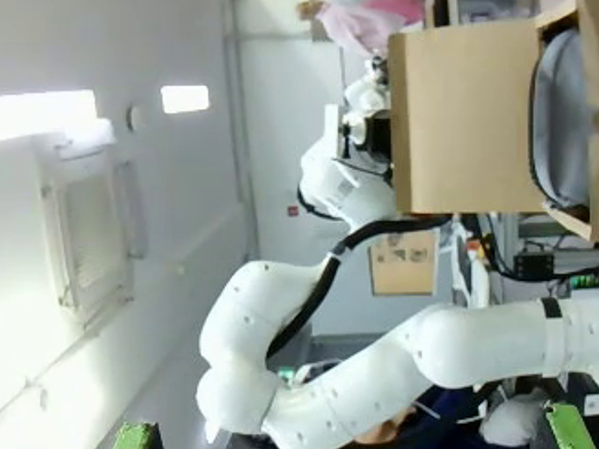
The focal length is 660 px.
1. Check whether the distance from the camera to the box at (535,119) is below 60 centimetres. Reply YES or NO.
NO.
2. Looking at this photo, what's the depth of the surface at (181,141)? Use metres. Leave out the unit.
4.487
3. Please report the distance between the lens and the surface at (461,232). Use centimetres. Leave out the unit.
312.9
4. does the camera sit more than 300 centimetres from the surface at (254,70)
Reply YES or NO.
YES.
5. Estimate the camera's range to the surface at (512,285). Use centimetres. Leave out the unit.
254.3
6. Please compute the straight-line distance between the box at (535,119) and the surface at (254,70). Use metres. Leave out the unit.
5.408
